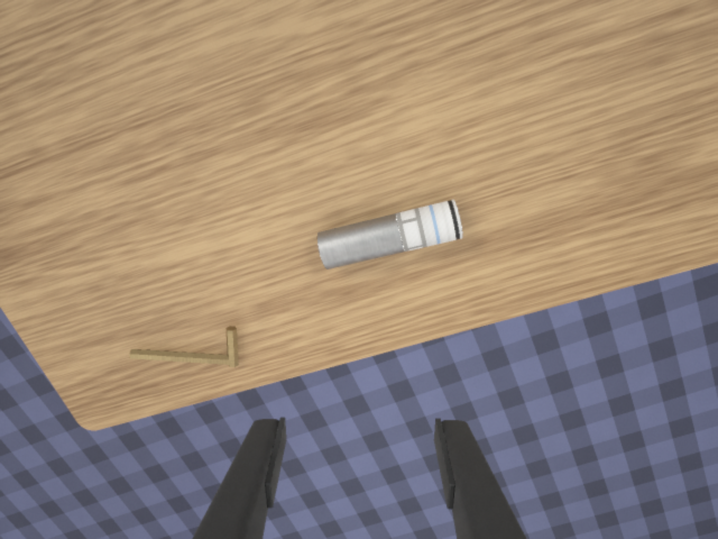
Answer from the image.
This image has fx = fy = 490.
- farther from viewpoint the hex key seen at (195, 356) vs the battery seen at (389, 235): hex key
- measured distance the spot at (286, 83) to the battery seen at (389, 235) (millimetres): 80
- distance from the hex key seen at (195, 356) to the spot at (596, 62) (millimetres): 237
